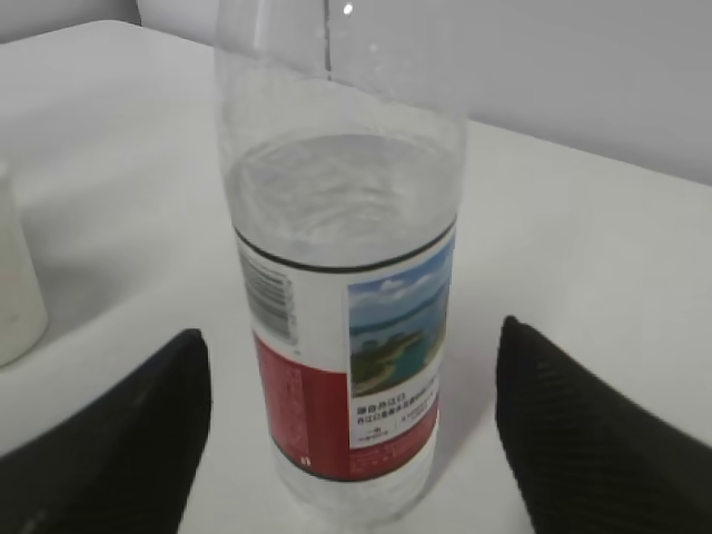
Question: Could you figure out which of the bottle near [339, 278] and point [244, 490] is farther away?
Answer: Point [244, 490]

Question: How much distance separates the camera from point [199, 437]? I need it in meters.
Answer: Approx. 0.112 m

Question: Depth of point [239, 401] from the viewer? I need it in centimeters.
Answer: Approx. 26.2 cm

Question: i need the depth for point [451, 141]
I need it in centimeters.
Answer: Approx. 47.5 cm

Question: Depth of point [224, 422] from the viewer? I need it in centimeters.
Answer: Approx. 25.3 cm

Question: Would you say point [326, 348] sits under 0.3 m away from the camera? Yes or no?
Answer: Yes

